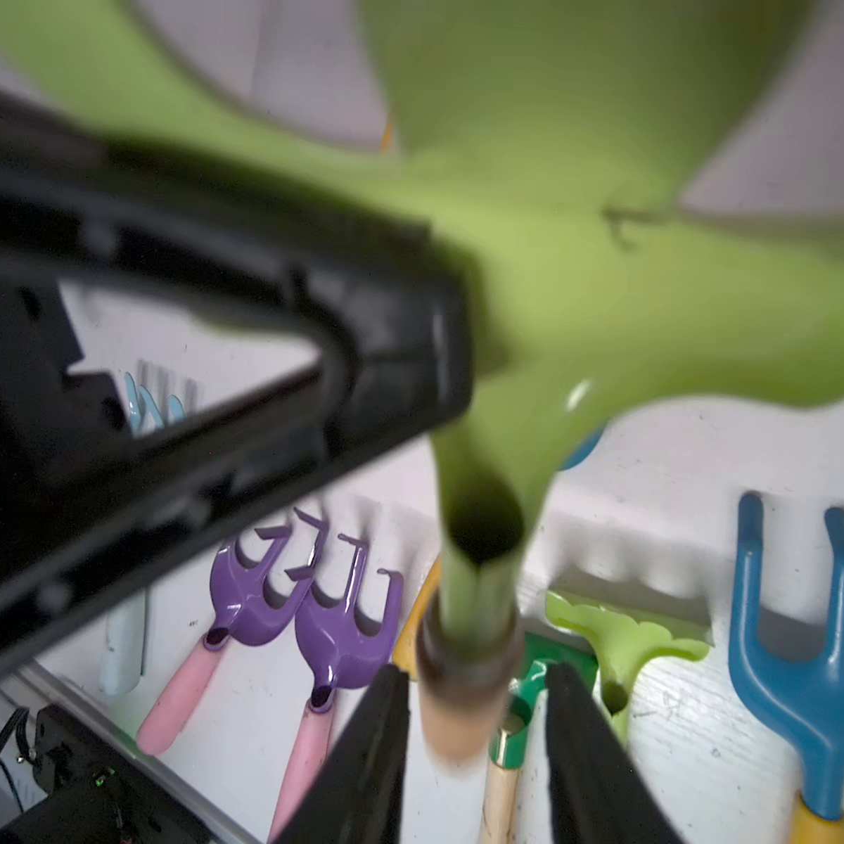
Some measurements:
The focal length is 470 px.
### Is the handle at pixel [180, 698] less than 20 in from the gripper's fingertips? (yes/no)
Yes

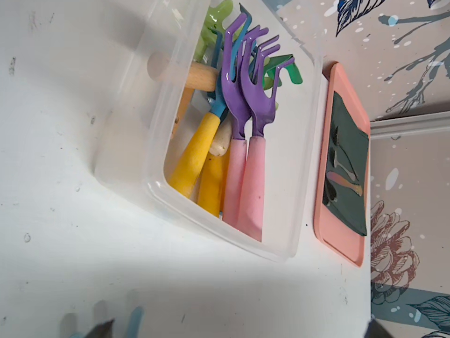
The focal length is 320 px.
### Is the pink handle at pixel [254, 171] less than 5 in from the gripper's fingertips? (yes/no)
No

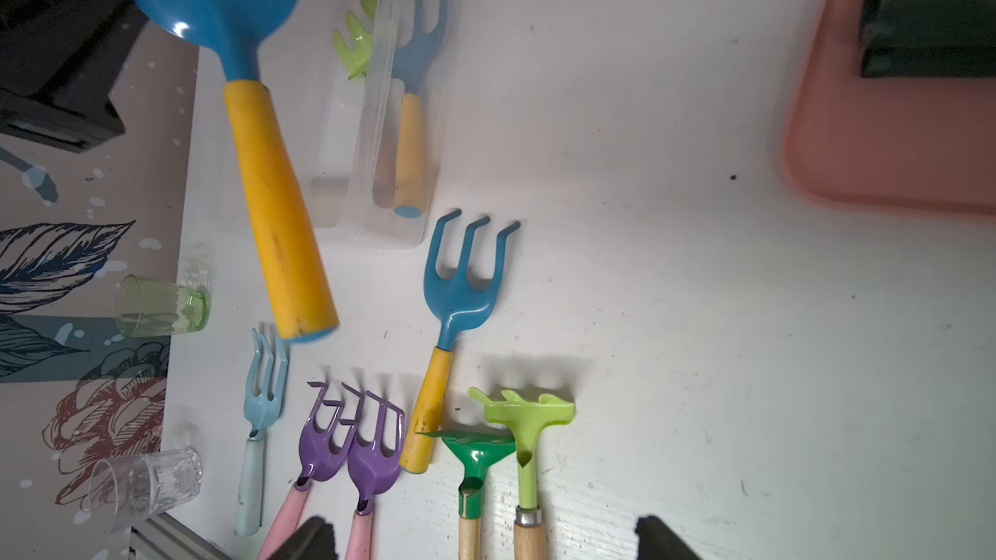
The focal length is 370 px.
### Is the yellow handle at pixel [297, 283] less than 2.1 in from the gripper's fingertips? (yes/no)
No

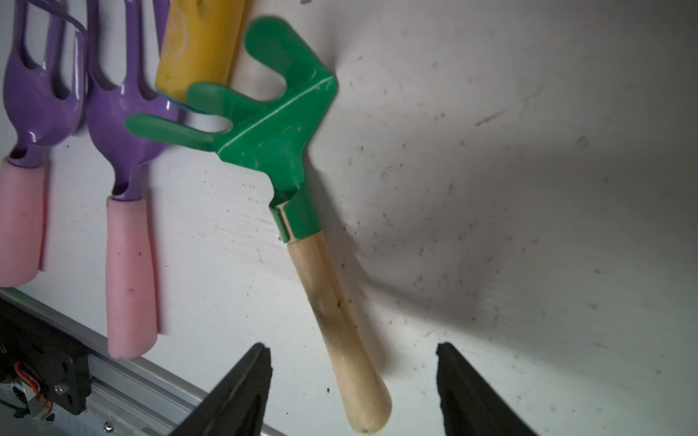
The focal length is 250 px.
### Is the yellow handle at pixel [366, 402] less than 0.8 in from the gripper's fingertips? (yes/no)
No

